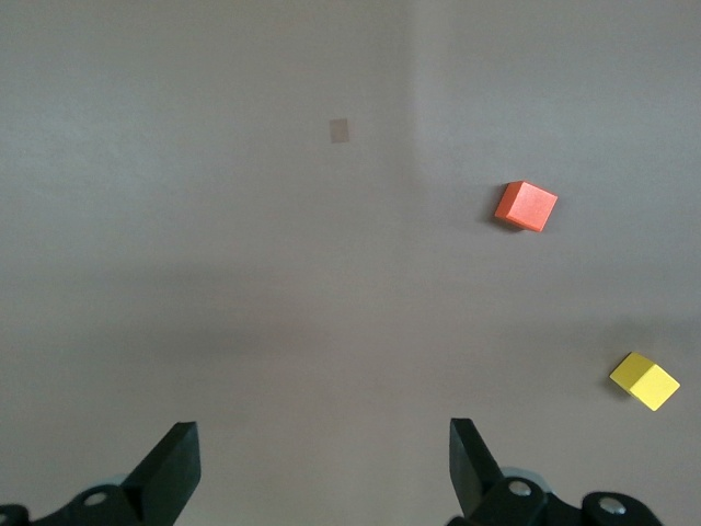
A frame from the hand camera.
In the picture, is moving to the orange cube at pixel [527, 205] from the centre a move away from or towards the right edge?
Towards.
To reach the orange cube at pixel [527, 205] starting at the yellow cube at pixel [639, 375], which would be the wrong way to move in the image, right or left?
Right.
